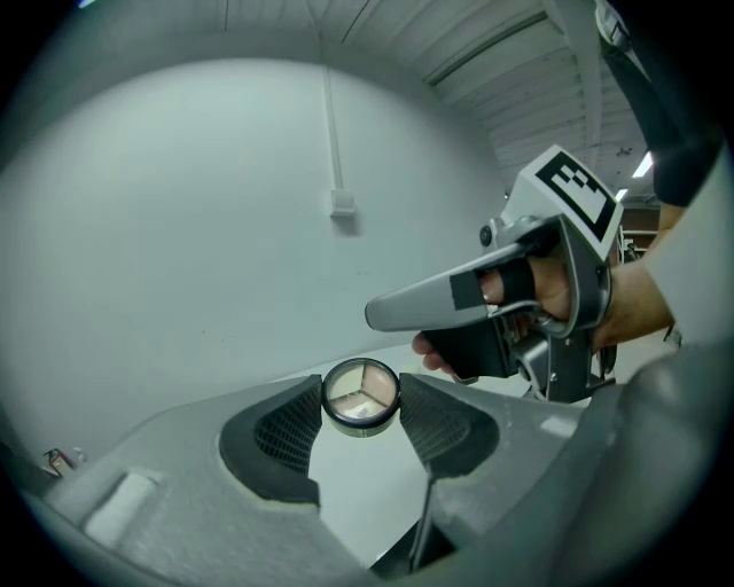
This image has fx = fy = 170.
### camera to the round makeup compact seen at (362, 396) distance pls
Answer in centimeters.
9.4 cm

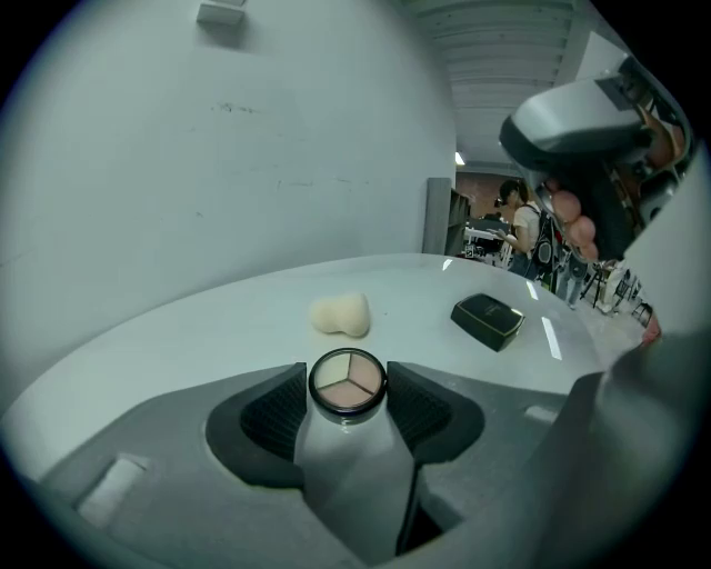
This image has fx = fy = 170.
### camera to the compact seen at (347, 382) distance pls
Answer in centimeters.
9.3 cm

